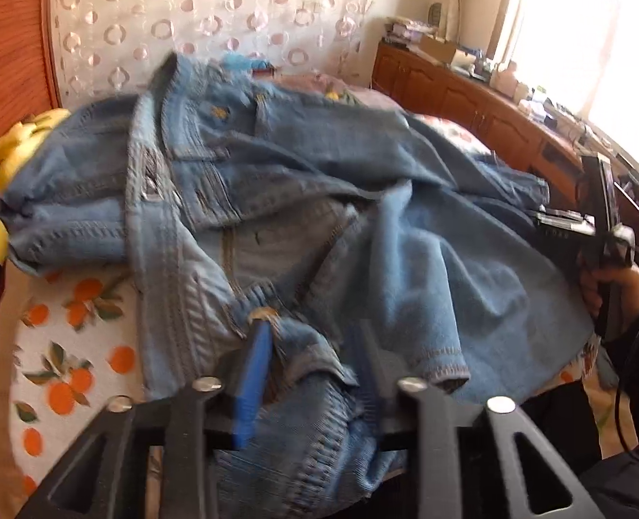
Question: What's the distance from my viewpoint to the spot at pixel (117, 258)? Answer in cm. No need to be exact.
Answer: 18 centimeters

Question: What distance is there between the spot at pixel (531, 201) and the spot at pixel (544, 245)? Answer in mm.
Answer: 100 millimeters

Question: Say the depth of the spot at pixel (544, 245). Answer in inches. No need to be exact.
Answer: 11 inches

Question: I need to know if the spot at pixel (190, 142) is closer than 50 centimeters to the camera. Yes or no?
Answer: yes

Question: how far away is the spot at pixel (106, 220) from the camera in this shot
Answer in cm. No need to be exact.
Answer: 17 centimeters

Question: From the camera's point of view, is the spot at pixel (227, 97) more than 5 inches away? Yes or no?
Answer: yes

